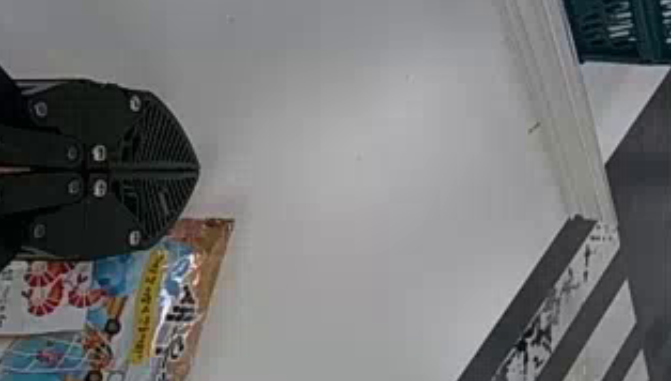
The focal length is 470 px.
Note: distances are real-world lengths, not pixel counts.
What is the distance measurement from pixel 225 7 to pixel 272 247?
0.442 ft

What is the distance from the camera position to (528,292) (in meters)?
2.125

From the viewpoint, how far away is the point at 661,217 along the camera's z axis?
9.617ft

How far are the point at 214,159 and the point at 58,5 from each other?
0.313 ft

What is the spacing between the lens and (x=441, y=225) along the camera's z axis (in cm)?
36.6

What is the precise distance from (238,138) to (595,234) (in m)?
2.567

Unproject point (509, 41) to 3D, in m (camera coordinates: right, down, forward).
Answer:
(0.135, -0.115, 0.353)

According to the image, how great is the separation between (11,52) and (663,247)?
3.757 metres

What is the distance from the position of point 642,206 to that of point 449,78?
291.5 centimetres

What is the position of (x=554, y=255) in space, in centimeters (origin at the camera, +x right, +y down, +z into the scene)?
(102.1, 30.3, 217.2)

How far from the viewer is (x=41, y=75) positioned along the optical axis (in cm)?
18.5

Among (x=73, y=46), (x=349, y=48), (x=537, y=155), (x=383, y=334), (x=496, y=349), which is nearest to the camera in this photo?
(x=73, y=46)

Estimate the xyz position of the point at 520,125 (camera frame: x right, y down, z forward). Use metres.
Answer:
(0.158, -0.056, 0.394)

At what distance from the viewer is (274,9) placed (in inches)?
9.27

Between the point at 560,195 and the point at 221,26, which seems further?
the point at 560,195

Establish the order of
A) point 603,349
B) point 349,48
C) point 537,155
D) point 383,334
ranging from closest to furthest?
point 349,48 < point 383,334 < point 537,155 < point 603,349

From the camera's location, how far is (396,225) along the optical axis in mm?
335

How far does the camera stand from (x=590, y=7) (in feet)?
1.157

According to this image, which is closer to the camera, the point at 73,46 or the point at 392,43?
the point at 73,46

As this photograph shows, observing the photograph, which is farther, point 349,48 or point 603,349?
point 603,349

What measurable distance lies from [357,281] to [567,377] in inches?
113.26

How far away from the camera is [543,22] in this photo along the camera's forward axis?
12.99 inches

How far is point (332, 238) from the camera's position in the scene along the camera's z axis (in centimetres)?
30.2
